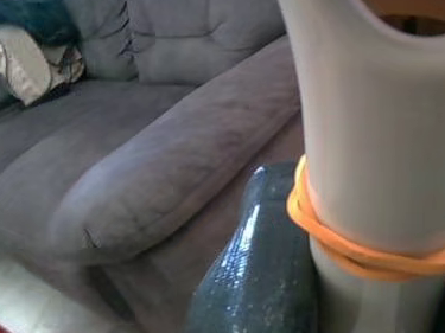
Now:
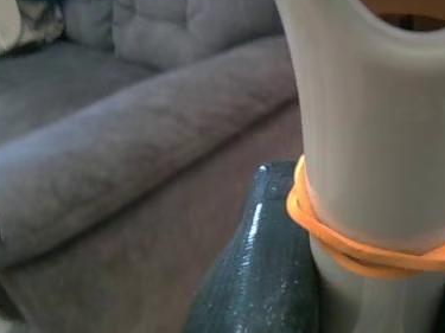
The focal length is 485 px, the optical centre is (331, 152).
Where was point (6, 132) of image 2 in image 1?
[77, 160]
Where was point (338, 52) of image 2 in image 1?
moved
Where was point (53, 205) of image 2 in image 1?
[167, 196]
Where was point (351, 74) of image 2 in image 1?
moved
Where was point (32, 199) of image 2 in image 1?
[149, 194]
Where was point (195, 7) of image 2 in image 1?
[220, 18]
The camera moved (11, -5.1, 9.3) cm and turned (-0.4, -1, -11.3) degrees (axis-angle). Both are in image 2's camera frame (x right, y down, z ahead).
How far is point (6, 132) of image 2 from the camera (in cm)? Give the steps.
In image 1: (77, 160)
Lens distortion: small
Without the rotation = (77, 160) rotated by (0.4, 1, 11.3) degrees = (91, 108)
Parallax in x = 91 - 6 = 85 px
Pixels from centre = 91 - 331 = -240 px
Depth = (focal length * move right - pixels from centre * move ahead) / parallax = (485 * 11 - (-240) * 9.3) / 85 = (5335 - (-2232)) / 85 = 7567 / 85 = 89.0 cm
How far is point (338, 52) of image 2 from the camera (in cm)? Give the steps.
In image 1: it moved, so can't triangulate
Depth by eye ~ 7.0 cm
